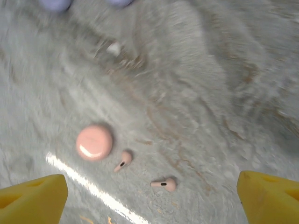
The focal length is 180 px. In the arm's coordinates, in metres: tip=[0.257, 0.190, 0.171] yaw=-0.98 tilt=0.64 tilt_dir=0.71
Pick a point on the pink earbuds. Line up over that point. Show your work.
Pink earbuds: pixel (124, 160)
Going straight down, the gripper lands at: (162, 160)
Error right in the picture ≈ -0.051 m
Error up in the picture ≈ 0.002 m
Picture right, in the arm's axes = (cos(yaw), sin(yaw)) = (cos(-0.98), sin(-0.98)) = (0.557, -0.830)
Picture up, in the arm's axes = (-sin(yaw), cos(yaw)) = (0.830, 0.557)
Move = error right · picture right + error up · picture up = -0.051 · (0.557, -0.830) + 0.002 · (0.830, 0.557) = (-0.027, 0.043) m
Goal = tip + move = (0.257, 0.190) + (-0.027, 0.043) = (0.230, 0.233) m
Length of the move = √((-0.027)² + 0.043²) = 0.051 m
Already lined up (within 0.02 m)? 0.051 ≥ 0.02, so no
